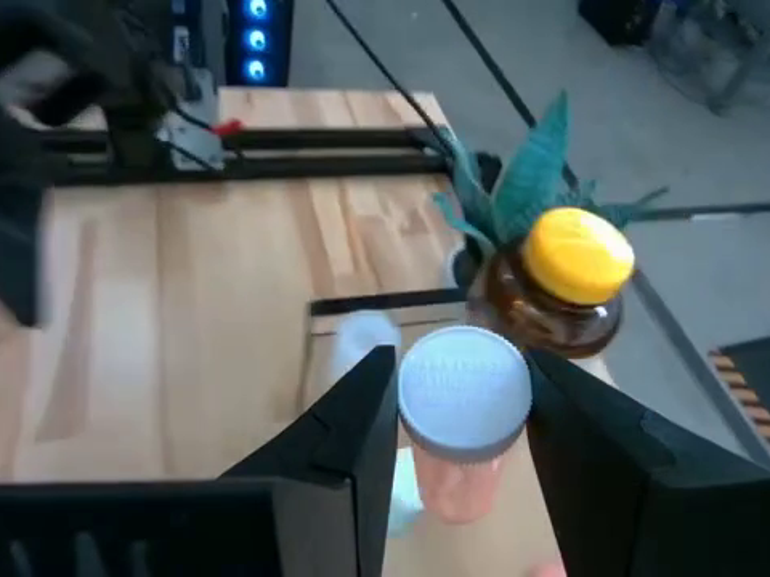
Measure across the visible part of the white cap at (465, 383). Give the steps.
Real span ≈ 2.7 cm
Opposite edges: (465, 326), (465, 460)
Span in pixels = 460 - 326 = 134 px
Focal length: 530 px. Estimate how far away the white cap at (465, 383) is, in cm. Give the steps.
Depth = focal length * real span / span in pixels = 530 * 2.7 / 134 = 10.7 cm
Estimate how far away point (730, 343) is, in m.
1.863
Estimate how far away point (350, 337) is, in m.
0.269
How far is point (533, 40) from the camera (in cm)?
314.1
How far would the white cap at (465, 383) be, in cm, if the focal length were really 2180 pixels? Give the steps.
Depth = focal length * real span / span in pixels = 2180 * 2.7 / 134 = 43.9 cm
